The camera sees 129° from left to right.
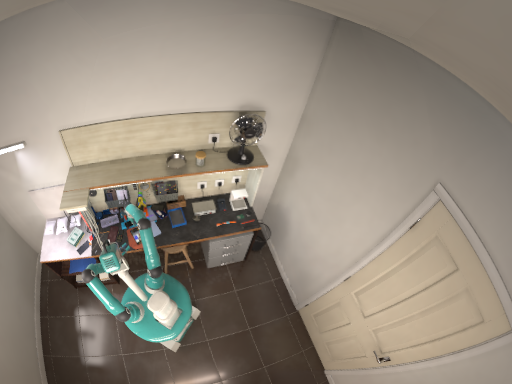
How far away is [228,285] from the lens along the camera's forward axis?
234.3 centimetres

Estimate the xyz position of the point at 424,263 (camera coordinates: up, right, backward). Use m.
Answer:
(-0.380, 0.896, -0.931)

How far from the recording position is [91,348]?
146.8 centimetres

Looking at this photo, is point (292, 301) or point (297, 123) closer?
point (297, 123)

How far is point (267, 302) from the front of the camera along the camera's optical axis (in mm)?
2295

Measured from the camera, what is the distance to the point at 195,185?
1975mm

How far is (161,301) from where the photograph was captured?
106.7cm

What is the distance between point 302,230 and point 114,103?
1.831 meters

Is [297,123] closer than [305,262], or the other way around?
[297,123]

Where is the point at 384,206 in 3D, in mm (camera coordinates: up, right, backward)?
(-84, 747, -1172)

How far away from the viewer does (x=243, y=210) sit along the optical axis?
2.119m

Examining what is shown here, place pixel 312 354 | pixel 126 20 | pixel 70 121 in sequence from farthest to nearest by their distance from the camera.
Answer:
1. pixel 312 354
2. pixel 70 121
3. pixel 126 20

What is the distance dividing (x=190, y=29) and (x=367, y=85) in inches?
42.16

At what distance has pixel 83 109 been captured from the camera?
3.527 ft

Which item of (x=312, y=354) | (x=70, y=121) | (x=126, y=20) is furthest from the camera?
(x=312, y=354)

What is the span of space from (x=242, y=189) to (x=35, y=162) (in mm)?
1832

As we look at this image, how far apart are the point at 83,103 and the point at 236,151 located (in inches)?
45.56

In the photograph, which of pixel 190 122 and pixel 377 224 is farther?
pixel 190 122

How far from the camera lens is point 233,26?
1.072 meters

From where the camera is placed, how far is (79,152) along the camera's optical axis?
1.255m

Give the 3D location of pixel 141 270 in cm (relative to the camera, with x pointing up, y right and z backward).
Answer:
(-87.7, -128.0, -220.8)

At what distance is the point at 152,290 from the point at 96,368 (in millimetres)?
1327

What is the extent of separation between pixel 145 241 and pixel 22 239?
190.5cm
